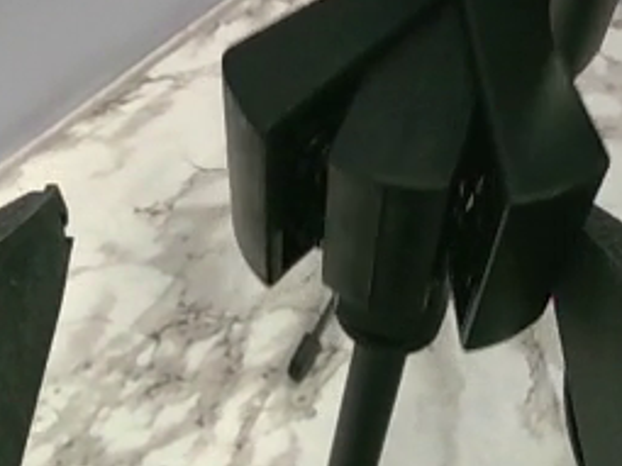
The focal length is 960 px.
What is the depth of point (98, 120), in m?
0.610
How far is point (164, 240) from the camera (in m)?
0.532
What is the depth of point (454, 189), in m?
0.119
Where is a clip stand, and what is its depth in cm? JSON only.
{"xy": [413, 137], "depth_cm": 11.9}
